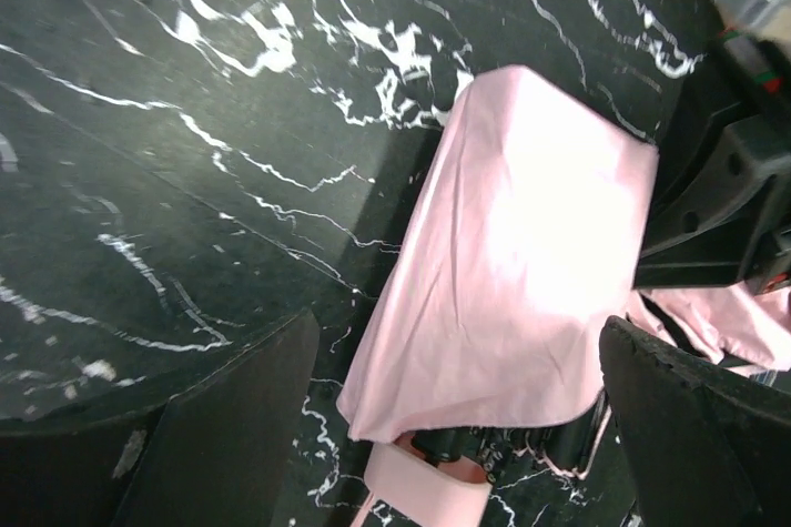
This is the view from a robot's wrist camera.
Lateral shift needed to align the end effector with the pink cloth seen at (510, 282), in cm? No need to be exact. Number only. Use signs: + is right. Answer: +2
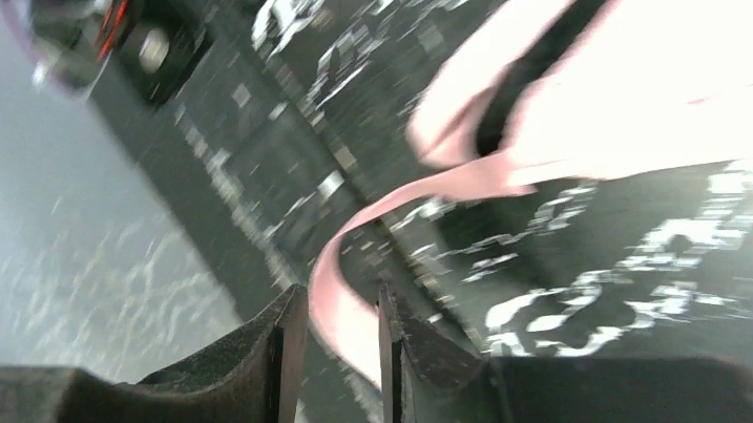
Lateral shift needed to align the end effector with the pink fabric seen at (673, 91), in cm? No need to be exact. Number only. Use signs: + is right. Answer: +13
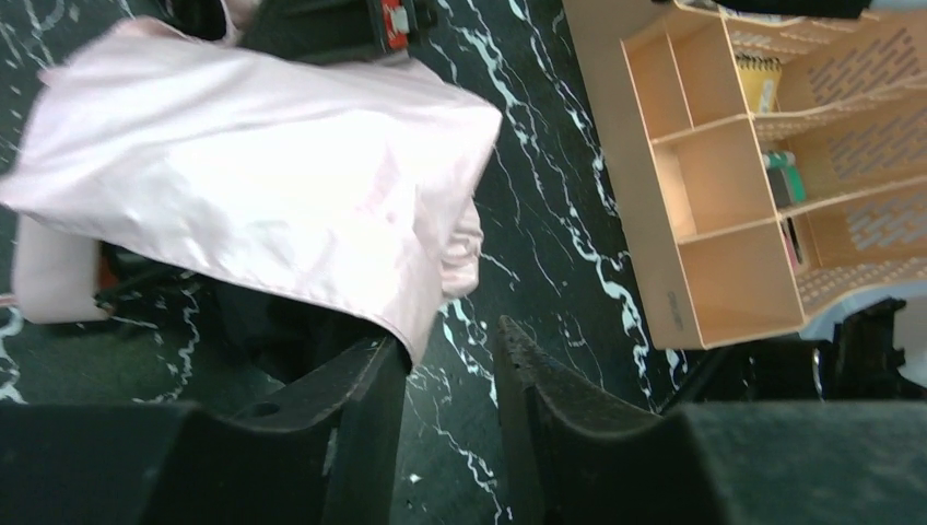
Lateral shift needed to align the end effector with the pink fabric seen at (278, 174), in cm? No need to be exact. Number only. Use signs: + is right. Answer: -5
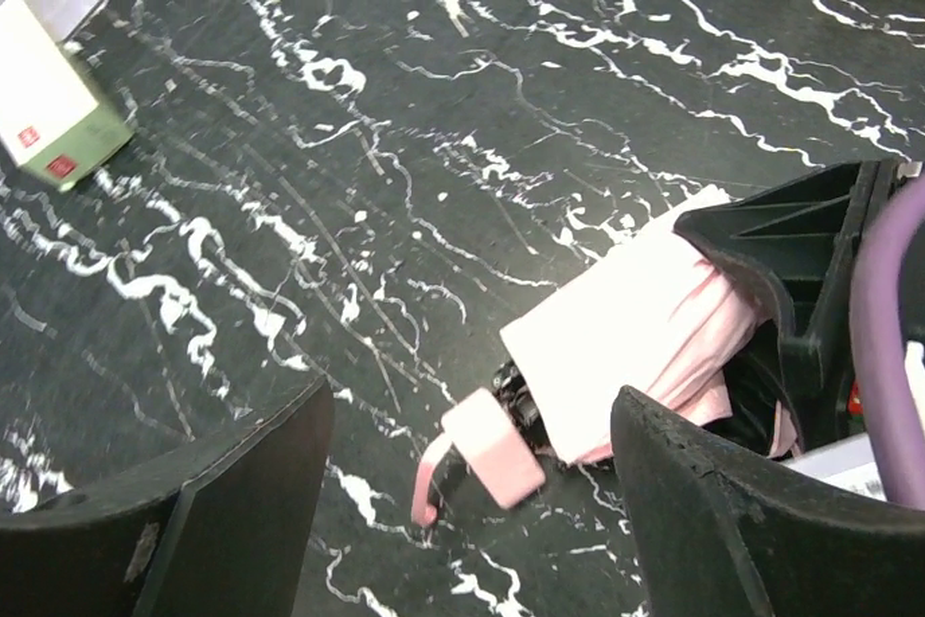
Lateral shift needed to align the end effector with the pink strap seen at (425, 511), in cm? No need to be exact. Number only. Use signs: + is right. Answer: -2
